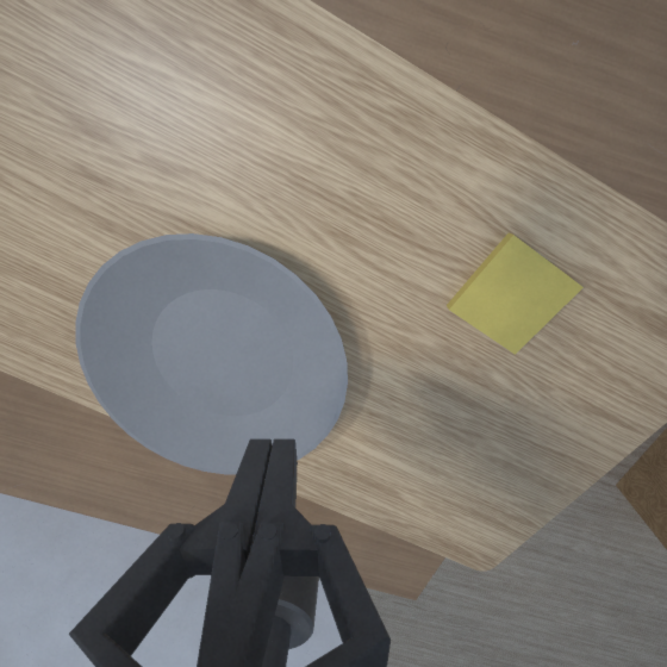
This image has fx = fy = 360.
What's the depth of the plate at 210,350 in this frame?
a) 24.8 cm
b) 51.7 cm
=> a) 24.8 cm
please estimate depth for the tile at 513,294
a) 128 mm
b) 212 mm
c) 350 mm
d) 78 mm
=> b) 212 mm
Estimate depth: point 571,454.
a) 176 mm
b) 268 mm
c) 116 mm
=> b) 268 mm
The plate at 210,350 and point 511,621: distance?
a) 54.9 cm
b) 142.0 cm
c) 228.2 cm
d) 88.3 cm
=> c) 228.2 cm
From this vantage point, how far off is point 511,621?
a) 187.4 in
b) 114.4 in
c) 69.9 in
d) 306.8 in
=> c) 69.9 in
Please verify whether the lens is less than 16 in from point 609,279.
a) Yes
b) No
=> a) Yes
